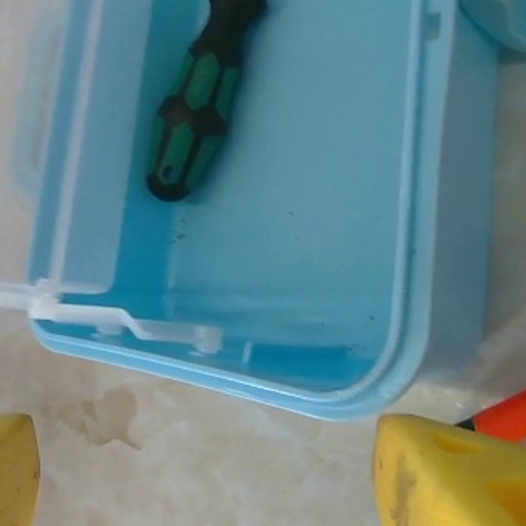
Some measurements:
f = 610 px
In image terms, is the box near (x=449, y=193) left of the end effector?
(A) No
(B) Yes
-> A
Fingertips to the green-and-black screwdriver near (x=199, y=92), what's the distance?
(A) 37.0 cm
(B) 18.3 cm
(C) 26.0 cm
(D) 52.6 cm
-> B
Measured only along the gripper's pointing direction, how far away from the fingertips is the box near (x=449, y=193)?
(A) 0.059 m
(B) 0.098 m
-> A
